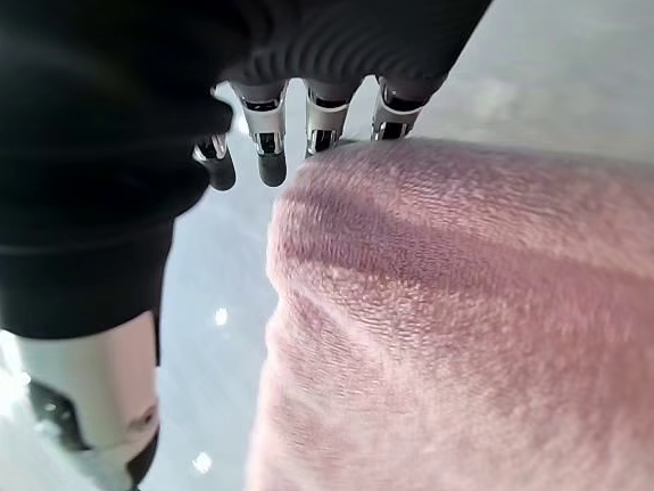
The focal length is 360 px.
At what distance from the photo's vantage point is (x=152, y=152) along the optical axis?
0.175 feet

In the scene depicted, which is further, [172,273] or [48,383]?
[172,273]

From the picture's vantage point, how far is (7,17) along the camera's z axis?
3.9 cm

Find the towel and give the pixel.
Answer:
[463, 318]

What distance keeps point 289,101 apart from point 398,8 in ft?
0.61

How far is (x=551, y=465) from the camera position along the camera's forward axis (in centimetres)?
14.5

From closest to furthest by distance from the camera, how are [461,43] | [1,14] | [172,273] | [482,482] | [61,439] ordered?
[1,14] → [61,439] → [461,43] → [482,482] → [172,273]

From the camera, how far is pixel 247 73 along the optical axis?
8.5 cm

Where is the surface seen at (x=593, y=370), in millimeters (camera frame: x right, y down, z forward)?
(95, 45, 135)

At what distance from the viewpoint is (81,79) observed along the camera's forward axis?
0.146ft

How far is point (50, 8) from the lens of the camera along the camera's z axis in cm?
4.0

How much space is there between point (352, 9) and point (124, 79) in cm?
5.1

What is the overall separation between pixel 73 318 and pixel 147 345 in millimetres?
17

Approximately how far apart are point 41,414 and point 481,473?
6.32 inches

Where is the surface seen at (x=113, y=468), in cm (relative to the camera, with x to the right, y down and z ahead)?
(-4.5, 4.7, 7.1)

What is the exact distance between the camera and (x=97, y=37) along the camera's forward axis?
0.04 metres

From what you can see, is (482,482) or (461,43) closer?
(461,43)

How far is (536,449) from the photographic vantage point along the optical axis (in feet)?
0.47
